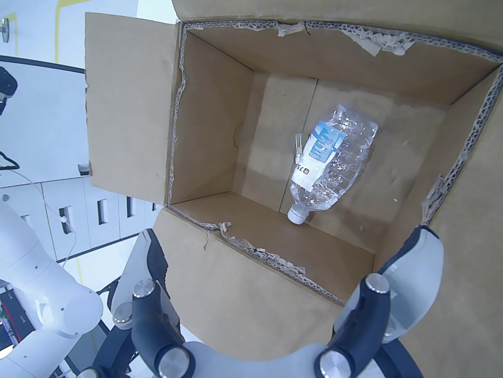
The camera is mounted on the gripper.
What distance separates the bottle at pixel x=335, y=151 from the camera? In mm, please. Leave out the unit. 288
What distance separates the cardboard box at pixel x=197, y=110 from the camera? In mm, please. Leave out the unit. 298
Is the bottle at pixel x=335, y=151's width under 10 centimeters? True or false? true
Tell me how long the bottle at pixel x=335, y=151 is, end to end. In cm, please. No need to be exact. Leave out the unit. 19
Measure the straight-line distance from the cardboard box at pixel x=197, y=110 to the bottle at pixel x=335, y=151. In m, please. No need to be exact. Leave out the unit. 0.20
